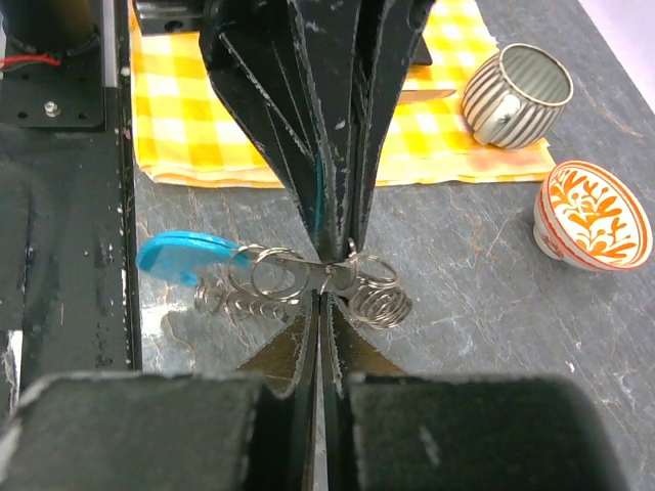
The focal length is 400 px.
Find the difference in distance from the camera, pixel (627, 146) versus pixel (404, 255). (Unit: centimeters) No need to be exact. Write numbers in words.
Seventeen centimetres
From the camera's point of view, is pixel (509, 161) or pixel (518, 385) farther away?
Pixel (509, 161)
What is the distance between the camera and pixel (273, 376), in centimeters? No need to be exact. Write numbers in words.
Eight centimetres
Depth of pixel (396, 242) from the viewer, in centimeters? No need to be exact. Write numbers in words.
Thirty-six centimetres
What's the camera's distance to pixel (504, 207), in centimeters? No need to be exact. Write numbers in words.
Forty-two centimetres
What is the direct line distance between pixel (273, 376) and pixel (404, 255), in centimeters? No need to be exact. Write numbers in words.
Twenty-nine centimetres
